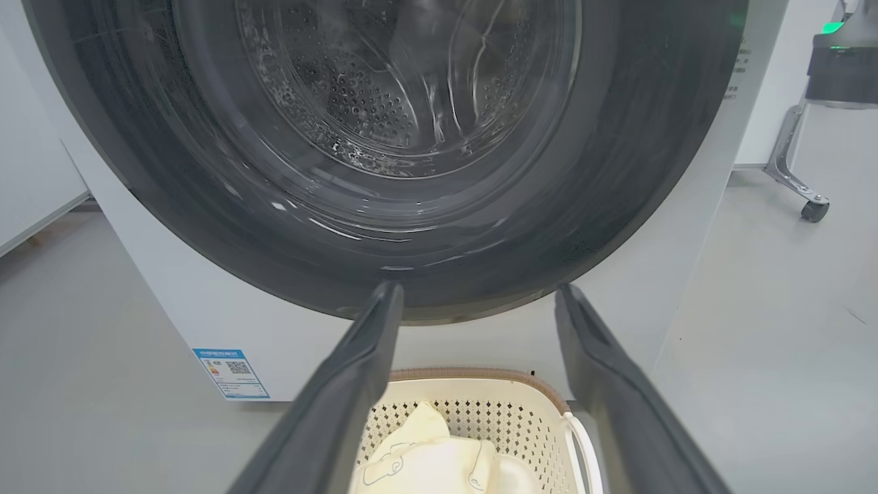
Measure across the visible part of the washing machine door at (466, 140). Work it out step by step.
True span ≈ 45.8 cm
Endpoints: (90, 140), (702, 140)
Span in the image = 702 - 90 = 612 px
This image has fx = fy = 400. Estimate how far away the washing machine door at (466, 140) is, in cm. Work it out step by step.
Depth = focal length × true span / span in the image = 400 × 45.8 / 612 = 29.9 cm
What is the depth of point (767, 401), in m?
0.551
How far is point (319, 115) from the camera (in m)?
0.370
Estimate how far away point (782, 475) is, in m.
0.466
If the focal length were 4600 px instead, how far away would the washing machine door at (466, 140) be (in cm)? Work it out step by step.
Depth = focal length × true span / span in the image = 4600 × 45.8 / 612 = 344.2 cm
